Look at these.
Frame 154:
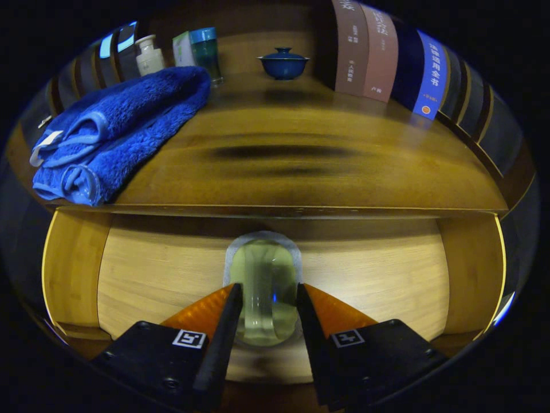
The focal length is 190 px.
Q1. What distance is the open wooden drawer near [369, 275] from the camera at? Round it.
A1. It's about 5 inches away.

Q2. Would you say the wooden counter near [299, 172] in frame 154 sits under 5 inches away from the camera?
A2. yes

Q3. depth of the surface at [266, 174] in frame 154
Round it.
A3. Maybe 3 inches.

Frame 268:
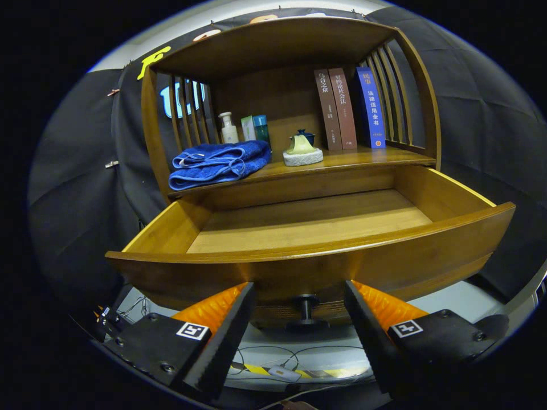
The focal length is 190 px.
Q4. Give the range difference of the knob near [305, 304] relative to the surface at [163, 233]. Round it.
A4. Looks like -6 inches.

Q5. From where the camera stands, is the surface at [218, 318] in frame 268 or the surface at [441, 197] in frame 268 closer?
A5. The surface at [218, 318] in frame 268 is closer.

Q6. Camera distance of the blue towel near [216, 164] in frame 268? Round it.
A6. Close to 12 inches.

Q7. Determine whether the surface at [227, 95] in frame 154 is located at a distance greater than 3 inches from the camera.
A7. yes

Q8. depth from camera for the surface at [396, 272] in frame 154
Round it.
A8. Looks like 5 inches.

